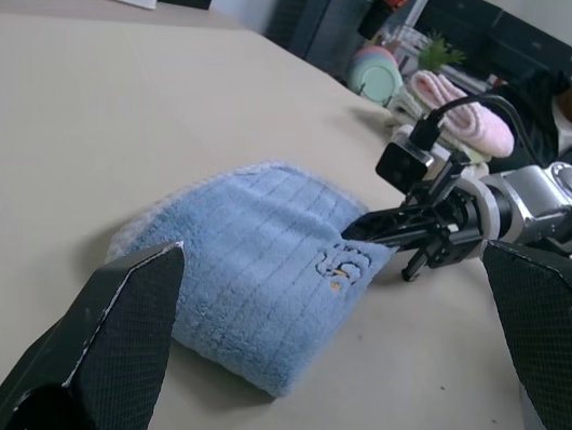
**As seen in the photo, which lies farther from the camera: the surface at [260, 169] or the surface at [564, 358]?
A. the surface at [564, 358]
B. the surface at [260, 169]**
B

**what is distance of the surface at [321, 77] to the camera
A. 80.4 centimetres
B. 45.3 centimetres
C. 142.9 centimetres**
A

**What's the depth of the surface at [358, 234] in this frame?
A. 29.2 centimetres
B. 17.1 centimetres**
A

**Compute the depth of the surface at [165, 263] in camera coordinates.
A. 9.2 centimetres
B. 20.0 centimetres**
A

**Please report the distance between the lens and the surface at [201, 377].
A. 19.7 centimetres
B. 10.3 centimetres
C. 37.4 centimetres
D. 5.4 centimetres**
A

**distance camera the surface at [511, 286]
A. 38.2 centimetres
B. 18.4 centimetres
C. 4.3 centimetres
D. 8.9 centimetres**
D

